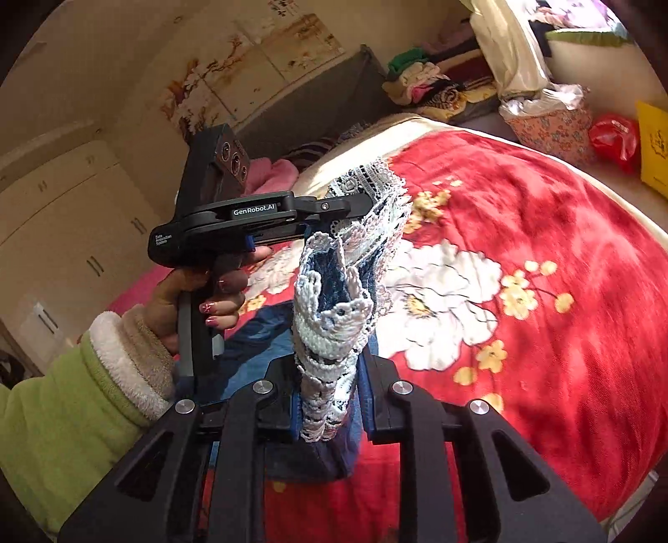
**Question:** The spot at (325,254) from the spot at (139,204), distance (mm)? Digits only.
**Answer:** 3391

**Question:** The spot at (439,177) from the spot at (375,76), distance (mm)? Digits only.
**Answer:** 1858

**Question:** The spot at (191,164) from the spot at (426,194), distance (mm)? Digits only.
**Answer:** 313

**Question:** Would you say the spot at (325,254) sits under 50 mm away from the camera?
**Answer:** No.

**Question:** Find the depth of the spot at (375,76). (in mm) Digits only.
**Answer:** 1565

